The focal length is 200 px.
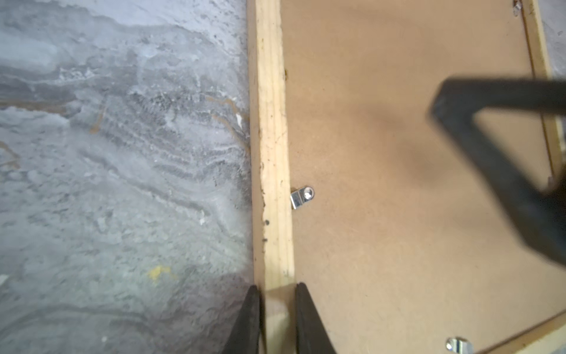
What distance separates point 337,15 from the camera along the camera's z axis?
0.133 m

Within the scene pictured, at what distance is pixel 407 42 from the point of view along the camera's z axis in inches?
5.90

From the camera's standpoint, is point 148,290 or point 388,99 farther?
point 388,99

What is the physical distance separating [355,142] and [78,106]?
0.141m

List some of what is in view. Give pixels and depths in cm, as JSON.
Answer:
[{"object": "rail", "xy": [270, 122], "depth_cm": 9.4}, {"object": "small shiny metal clip", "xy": [302, 196], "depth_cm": 10.6}]

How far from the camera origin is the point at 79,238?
3.25 inches

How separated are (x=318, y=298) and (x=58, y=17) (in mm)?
176

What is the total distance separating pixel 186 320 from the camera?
0.092 m

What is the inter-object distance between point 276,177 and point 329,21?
0.110 meters

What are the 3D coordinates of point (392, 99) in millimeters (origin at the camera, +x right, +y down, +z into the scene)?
(80, -54, 137)

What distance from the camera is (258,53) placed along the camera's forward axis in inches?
3.79

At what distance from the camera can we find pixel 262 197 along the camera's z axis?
89 mm

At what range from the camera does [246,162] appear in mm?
110

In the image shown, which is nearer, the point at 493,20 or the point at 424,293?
the point at 424,293

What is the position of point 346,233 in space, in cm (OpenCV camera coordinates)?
(4.0, 2.7, 11.4)

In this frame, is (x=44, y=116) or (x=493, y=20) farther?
(x=493, y=20)

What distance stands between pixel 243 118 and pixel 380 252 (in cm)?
10.9

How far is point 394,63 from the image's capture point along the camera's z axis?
0.143 m
